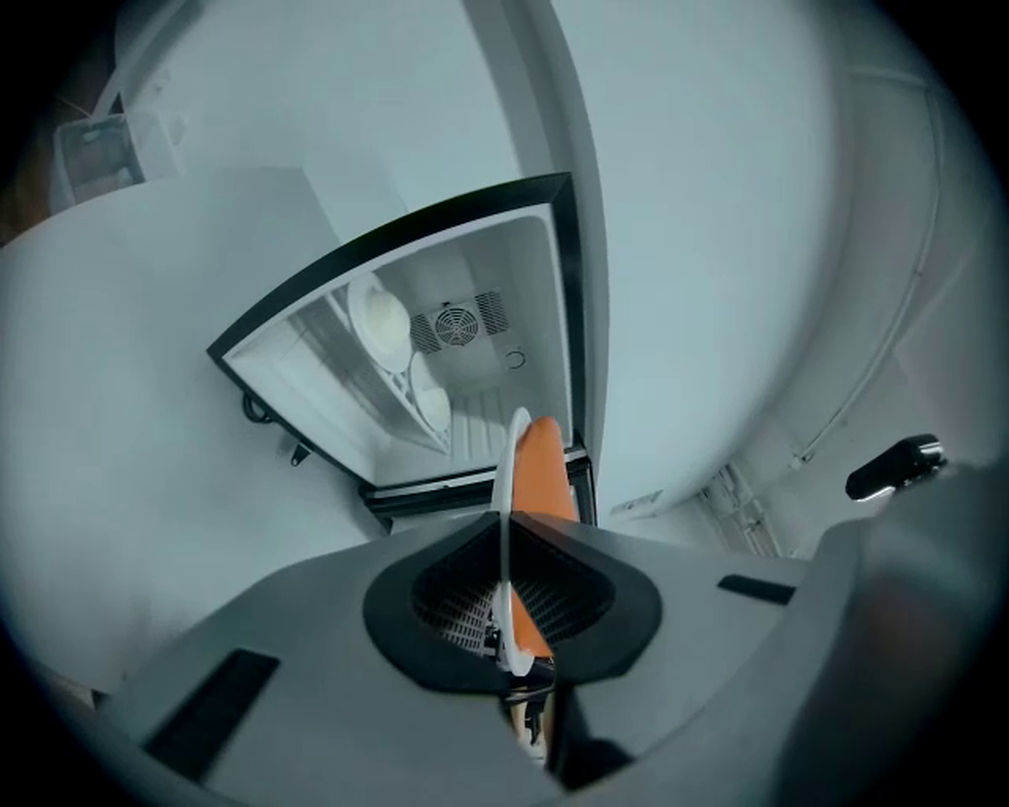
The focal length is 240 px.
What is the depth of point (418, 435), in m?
0.518
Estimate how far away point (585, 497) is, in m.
0.417
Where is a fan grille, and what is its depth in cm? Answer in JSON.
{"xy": [457, 327], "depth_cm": 43.9}
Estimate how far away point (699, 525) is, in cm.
221.7
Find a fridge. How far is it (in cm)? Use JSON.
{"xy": [398, 353], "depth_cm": 32.8}
